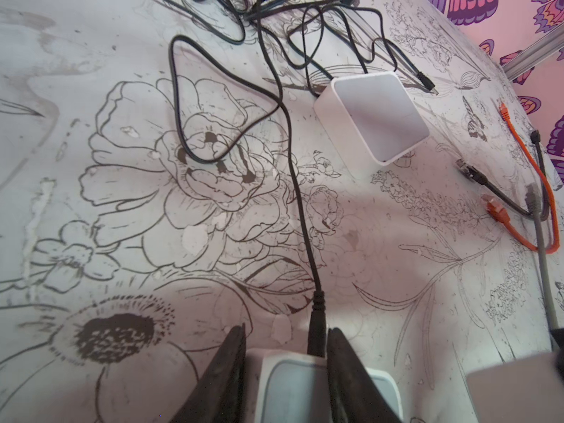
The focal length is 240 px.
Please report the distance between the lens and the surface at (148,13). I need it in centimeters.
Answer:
approximately 13.7 centimeters
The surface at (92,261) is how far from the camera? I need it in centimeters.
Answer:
approximately 9.0 centimeters
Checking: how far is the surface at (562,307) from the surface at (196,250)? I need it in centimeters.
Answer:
approximately 42.0 centimeters
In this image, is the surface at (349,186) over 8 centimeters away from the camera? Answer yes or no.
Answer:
yes
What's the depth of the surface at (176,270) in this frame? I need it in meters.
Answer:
approximately 0.102 meters
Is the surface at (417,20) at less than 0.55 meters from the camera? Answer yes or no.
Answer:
yes
